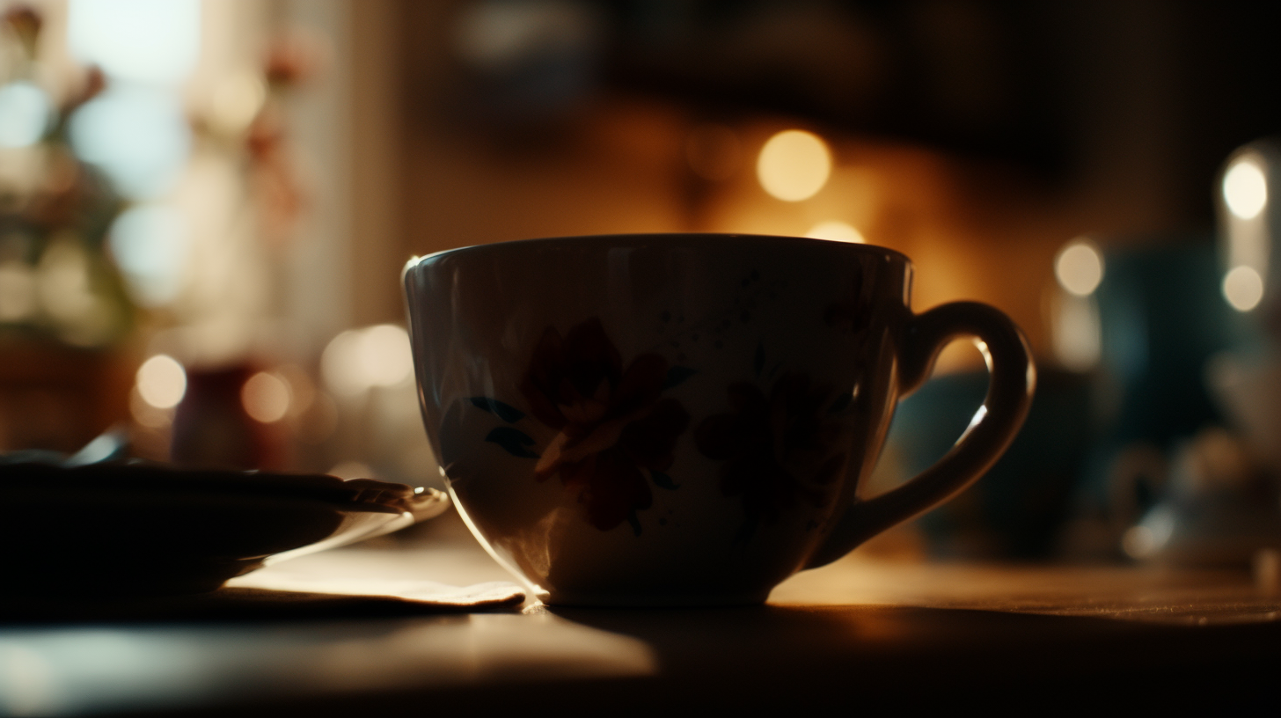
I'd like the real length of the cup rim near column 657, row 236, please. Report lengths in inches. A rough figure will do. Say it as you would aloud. Three inches
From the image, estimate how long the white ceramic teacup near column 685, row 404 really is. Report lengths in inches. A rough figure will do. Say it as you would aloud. Four inches
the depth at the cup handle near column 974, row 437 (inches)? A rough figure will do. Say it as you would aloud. Thirteen inches
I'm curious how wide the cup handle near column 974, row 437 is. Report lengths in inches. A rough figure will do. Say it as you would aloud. One inch
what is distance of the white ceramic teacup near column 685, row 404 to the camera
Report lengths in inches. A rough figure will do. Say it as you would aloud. Twelve inches
